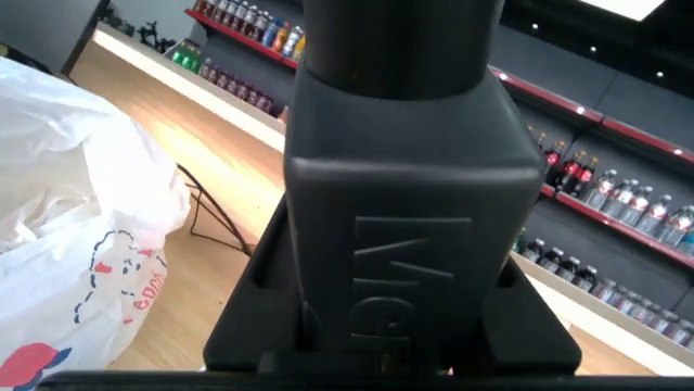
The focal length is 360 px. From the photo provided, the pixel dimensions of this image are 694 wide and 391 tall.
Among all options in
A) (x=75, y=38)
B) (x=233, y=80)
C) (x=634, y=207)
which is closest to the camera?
(x=75, y=38)

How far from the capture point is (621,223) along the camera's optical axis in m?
1.484

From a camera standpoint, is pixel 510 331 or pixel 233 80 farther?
pixel 233 80

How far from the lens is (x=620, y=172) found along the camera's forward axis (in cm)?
154.3

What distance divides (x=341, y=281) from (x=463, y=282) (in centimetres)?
2.2

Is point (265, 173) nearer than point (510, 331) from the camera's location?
No

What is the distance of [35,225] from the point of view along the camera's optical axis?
0.332m

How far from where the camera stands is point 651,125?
1.526m

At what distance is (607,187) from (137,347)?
5.882ft

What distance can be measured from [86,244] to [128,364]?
0.347 ft

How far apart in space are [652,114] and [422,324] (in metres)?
2.006

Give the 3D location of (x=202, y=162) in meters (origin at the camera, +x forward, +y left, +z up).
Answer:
(0.564, 0.229, 0.054)

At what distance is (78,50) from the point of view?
480mm

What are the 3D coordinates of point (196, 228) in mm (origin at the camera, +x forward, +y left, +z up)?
(472, 199, -43)

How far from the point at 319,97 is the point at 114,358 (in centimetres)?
26.9

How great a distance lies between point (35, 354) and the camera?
0.626ft

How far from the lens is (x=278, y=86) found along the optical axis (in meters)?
1.974

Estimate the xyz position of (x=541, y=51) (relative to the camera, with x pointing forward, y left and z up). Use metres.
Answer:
(1.674, -0.937, 0.692)

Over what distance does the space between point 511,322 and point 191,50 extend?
86.71 inches

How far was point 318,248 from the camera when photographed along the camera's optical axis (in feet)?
0.188

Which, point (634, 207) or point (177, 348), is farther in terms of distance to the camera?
point (634, 207)

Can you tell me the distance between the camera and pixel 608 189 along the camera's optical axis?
1.510m

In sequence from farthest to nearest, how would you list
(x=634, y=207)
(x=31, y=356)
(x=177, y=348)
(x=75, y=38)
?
(x=634, y=207) → (x=75, y=38) → (x=177, y=348) → (x=31, y=356)
